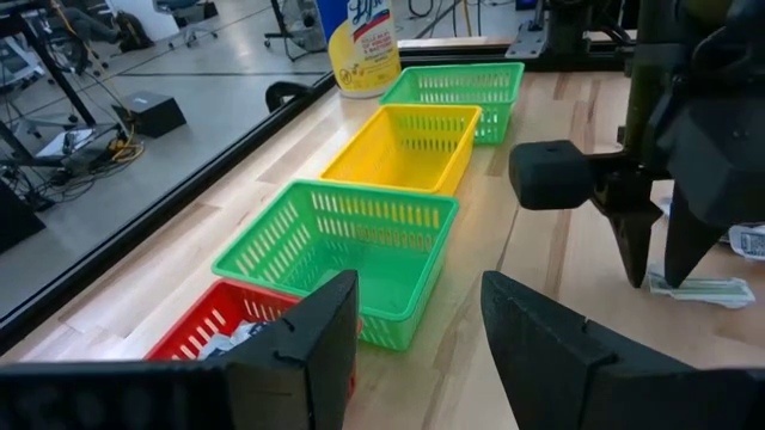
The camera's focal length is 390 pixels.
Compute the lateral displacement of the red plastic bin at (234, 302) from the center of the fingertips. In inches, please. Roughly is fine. left by 4 in
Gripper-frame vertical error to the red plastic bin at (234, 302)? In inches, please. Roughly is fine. down by 3 in
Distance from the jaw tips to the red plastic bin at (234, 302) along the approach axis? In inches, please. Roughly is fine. 5 in
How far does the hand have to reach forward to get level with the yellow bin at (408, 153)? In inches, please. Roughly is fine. 14 in
